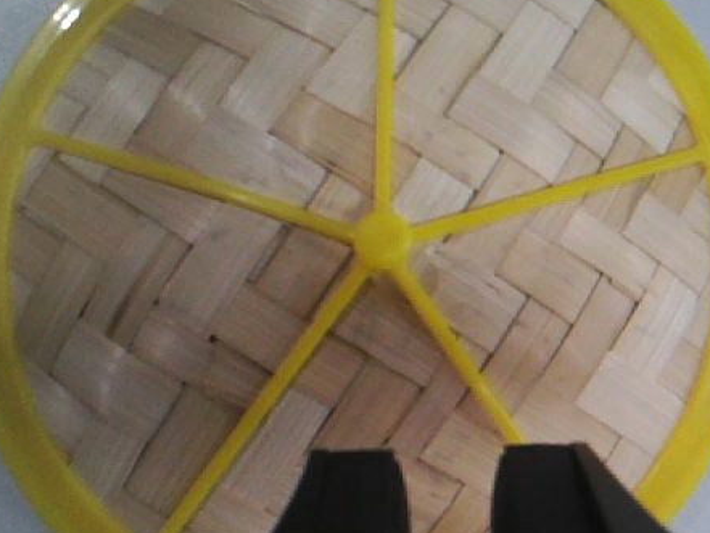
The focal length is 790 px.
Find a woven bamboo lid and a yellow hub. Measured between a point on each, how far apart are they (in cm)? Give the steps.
Woven bamboo lid: at (214, 326), depth ~ 19.8 cm
Yellow hub: at (383, 231), depth ~ 19.7 cm
Gap in the image plane ~ 4.8 cm
Depth gap = 19.8 - 19.7 = 0.1 cm
Straight-line distance = sqrt(gap in the image plane**2 + depth gap**2) = sqrt(4.8**2 + 0.1**2) = 4.8 cm
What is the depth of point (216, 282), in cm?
19.8
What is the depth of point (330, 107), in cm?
20.4
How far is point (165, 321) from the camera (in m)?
0.200
